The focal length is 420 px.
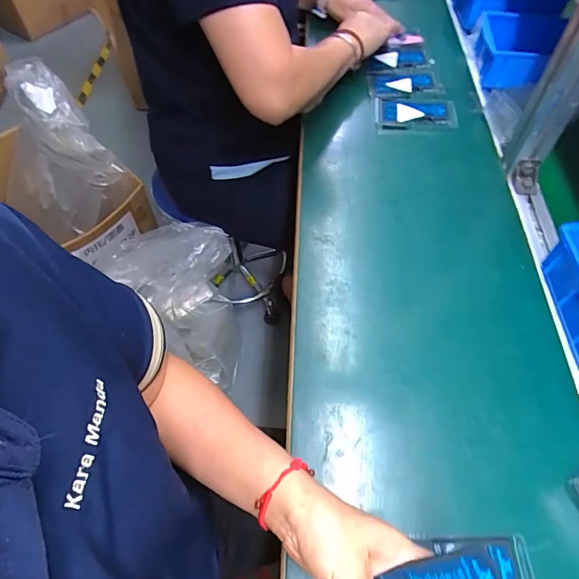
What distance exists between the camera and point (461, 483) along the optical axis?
0.389 metres

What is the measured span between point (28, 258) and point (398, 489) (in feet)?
1.168

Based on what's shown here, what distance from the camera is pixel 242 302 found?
1.206 meters

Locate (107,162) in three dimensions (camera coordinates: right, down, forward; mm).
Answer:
(-472, -331, 1087)

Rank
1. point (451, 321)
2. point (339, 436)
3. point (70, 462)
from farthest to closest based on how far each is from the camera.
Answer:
point (451, 321), point (339, 436), point (70, 462)

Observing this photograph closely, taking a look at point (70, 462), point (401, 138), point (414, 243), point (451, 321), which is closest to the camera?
point (70, 462)

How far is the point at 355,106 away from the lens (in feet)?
2.272

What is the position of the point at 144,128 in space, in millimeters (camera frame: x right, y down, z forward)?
(-706, -779, 2029)

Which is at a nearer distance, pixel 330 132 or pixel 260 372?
pixel 330 132

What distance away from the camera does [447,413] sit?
42.6 centimetres

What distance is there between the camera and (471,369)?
17.54 inches

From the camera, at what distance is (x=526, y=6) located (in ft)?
2.231

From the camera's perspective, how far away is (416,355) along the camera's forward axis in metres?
0.456

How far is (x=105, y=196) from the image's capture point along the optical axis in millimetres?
1091

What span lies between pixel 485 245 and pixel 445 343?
0.515 ft

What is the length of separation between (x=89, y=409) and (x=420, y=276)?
0.405 m

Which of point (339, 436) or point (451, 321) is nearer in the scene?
point (339, 436)

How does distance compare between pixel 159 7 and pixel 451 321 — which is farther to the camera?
pixel 159 7

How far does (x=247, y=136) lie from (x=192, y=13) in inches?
7.96

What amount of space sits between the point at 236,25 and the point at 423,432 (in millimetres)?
513

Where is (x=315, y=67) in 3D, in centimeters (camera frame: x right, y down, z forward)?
(3.6, -30.1, 56.8)

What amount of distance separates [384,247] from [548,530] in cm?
33.4

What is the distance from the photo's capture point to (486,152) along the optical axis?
621 millimetres
